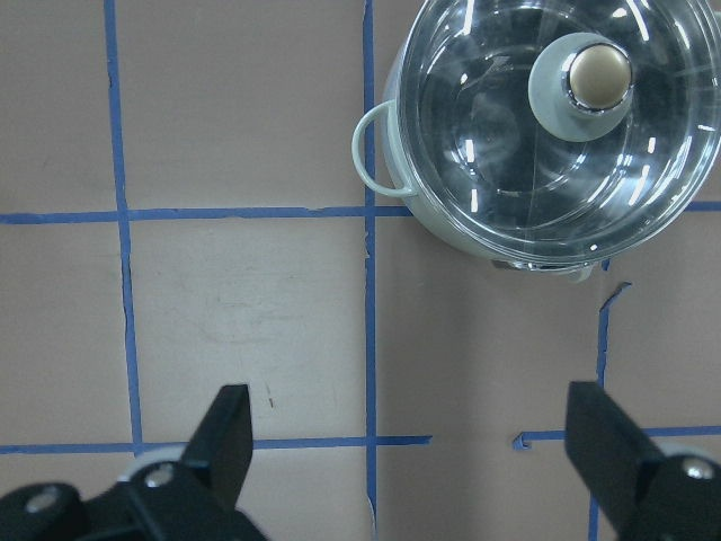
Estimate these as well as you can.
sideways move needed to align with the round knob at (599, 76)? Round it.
12 cm right
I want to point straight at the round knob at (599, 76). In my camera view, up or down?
Up
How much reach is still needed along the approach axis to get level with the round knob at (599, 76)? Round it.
19 cm
